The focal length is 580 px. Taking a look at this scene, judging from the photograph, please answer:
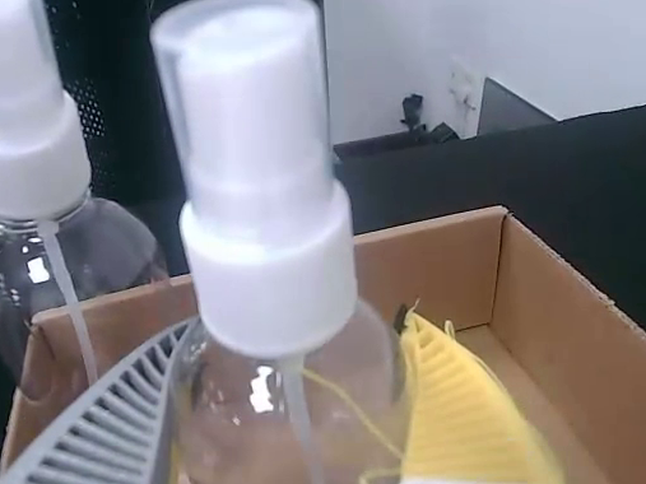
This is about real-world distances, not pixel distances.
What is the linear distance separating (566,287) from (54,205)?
5.82 inches

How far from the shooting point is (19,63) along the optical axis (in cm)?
9.3

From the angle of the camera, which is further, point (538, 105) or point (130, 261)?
point (538, 105)

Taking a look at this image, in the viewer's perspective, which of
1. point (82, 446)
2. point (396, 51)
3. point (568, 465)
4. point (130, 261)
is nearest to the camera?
point (82, 446)

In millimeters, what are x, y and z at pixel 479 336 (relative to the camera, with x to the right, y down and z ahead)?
(60, 36, 228)

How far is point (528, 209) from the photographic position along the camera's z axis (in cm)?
30.8

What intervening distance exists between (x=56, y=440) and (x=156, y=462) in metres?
0.015

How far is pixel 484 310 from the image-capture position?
224mm

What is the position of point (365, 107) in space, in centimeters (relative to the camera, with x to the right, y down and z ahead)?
(13.8, -44.4, 192.1)

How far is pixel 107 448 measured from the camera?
3.41 inches

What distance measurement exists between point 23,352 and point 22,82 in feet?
0.203

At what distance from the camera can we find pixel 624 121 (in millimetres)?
376

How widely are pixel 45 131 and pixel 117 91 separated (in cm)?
23.5

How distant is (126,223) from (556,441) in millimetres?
152

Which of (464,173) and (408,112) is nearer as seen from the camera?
(464,173)

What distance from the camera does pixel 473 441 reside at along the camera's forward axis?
0.301 feet

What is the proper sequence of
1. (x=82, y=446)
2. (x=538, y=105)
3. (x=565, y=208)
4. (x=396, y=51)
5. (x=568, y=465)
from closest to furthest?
(x=82, y=446) → (x=568, y=465) → (x=565, y=208) → (x=538, y=105) → (x=396, y=51)

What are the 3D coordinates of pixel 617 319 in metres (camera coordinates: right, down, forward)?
(0.081, 0.021, 0.166)

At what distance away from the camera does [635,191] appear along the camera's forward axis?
315mm

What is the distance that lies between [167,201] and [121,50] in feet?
0.280

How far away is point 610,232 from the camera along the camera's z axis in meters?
0.291

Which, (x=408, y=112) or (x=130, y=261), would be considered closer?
(x=130, y=261)

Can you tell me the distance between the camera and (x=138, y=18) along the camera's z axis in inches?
11.61
